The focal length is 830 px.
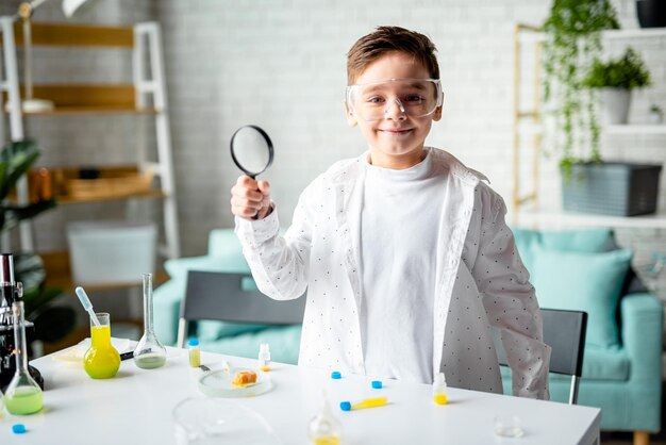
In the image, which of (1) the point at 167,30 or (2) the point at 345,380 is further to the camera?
(1) the point at 167,30

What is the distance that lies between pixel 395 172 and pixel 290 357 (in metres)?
1.63

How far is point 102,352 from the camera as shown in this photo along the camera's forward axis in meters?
1.69

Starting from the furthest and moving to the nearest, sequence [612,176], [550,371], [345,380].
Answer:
[612,176] > [550,371] > [345,380]

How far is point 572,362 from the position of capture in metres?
1.93

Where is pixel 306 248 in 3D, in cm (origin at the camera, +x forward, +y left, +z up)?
(189, 6, -6)

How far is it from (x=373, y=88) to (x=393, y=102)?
57 millimetres

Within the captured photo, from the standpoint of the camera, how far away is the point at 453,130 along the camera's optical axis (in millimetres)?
4352

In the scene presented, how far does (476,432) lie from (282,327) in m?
2.18

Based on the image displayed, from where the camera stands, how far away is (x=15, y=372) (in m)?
1.58

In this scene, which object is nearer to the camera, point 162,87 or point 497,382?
point 497,382

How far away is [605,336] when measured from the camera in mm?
3207

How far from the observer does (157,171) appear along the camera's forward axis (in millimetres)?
4457

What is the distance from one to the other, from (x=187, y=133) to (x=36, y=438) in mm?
3684

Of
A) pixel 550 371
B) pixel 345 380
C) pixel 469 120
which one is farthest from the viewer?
pixel 469 120

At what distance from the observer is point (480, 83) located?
4.29 meters

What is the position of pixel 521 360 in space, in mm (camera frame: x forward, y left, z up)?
(1777, -406, -296)

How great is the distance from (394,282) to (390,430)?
0.44m

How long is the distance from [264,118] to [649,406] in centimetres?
262

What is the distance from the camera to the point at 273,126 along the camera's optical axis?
15.5 ft

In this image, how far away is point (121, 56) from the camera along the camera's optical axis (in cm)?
464

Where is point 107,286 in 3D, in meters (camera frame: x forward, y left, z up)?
(4.12, 1.12, -0.32)

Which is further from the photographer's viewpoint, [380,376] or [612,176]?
[612,176]
